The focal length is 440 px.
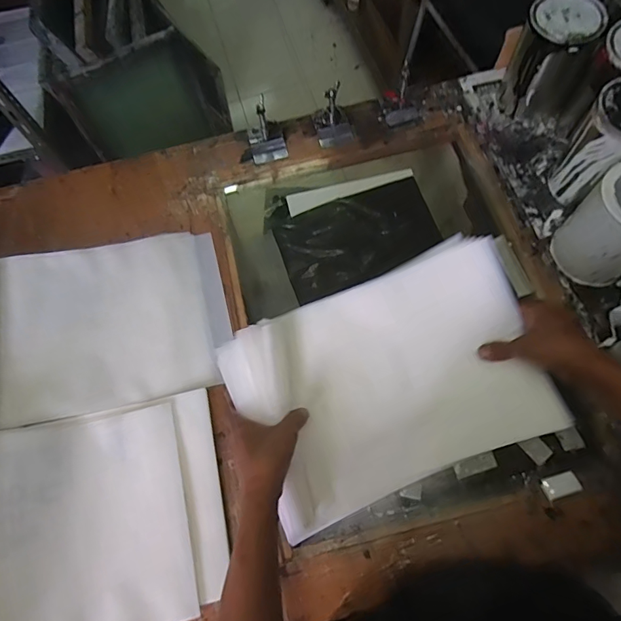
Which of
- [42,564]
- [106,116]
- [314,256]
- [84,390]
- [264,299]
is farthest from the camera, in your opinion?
[106,116]

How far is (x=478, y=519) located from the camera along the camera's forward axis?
53.7 centimetres

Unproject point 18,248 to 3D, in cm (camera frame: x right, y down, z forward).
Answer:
(-46.7, -9.9, 69.9)

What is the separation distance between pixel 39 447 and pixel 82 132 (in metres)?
1.181

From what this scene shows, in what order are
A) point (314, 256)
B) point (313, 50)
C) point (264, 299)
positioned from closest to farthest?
point (314, 256) → point (264, 299) → point (313, 50)

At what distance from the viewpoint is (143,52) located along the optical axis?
4.124 feet

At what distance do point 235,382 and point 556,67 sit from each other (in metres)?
0.679

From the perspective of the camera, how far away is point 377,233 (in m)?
0.689

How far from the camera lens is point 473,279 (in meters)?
0.547

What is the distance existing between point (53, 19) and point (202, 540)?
1364 millimetres

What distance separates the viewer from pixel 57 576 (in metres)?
0.484

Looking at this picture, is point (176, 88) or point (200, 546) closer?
point (200, 546)

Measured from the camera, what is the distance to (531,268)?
2.108 ft

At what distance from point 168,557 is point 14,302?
1.309 feet

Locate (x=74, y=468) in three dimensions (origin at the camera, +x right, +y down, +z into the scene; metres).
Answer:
(-0.287, 0.192, 0.531)

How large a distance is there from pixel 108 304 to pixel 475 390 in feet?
1.734

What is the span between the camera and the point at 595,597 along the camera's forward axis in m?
0.393

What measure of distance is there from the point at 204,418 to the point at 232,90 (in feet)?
5.502

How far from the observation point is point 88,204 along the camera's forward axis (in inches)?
28.75

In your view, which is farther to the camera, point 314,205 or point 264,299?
point 264,299

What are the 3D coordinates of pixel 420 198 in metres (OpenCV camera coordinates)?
(0.177, -0.181, 0.705)

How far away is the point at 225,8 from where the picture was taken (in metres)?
1.905

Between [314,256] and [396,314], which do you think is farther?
[314,256]
